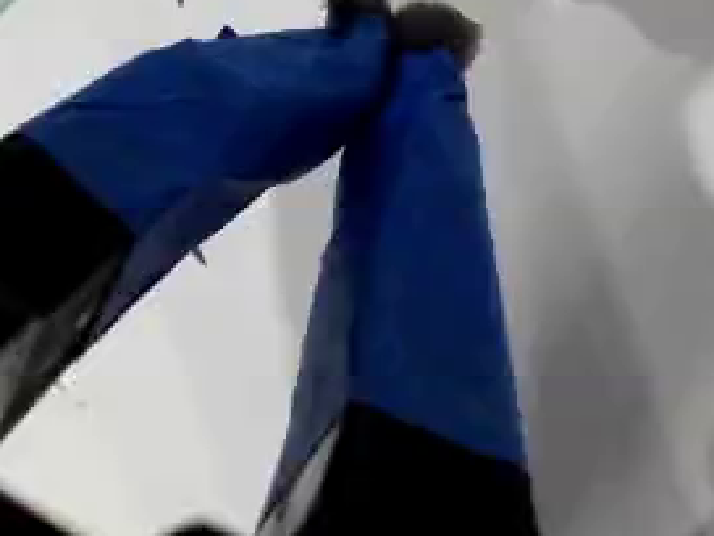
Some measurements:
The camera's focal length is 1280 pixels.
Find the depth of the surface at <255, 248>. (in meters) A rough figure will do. 0.22 m, roughly.
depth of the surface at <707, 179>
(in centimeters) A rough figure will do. Maybe 18 cm.
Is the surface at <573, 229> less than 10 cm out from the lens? No
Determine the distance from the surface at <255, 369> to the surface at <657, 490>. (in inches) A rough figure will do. I'd say 3 in.
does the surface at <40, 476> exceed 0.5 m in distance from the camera No
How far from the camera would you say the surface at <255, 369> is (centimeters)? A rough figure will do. Somewhere near 22 cm.
